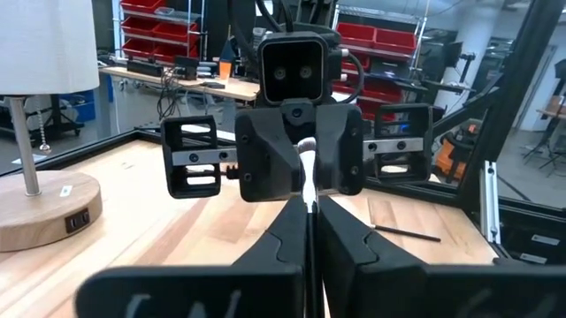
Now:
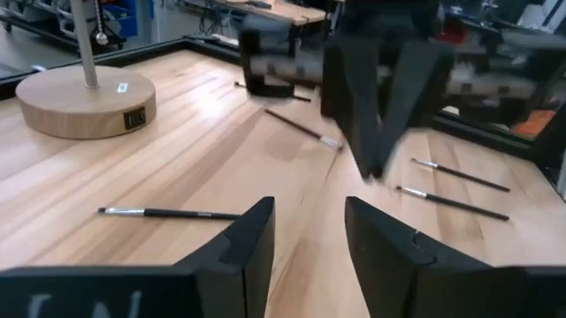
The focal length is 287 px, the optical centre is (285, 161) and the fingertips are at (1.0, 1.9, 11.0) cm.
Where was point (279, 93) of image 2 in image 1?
[206, 193]
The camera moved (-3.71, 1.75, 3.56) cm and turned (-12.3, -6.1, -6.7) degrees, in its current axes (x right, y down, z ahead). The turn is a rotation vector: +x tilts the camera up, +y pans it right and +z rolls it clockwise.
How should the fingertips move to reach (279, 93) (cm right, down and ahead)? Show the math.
In image 1: (206, 193)
Lens distortion: small
Corrected for the turn = (206, 193) rotated by (12.3, 6.1, 6.7) degrees = (238, 124)
Parallax in x = 238 - 279 = -41 px
Pixels from centre = 238 - 285 = -47 px
Depth = (focal length × move right - pixels from centre × move ahead) / parallax = (287 × (-3.71) - (-47) × 3.56) / (-41) = (-1064.77 - (-167.32)) / (-41) = -897.45 / (-41) = 21.9 cm
Right of the camera = (x - centre x) × depth / focal length = (279 - 285) × 21.9 / 287 = -0.5 cm
Down from the camera = (y - centre y) × depth / focal length = (93 - 161) × 21.9 / 287 = -5.2 cm
From the fingertips = (right, down, depth) - fingertips = (-0.5, -5.2, 21.9) - (1.0, 1.9, 11.0) = (-1.5, -7.1, 10.9) cm
If I closed now, would that point be between the fingertips? no
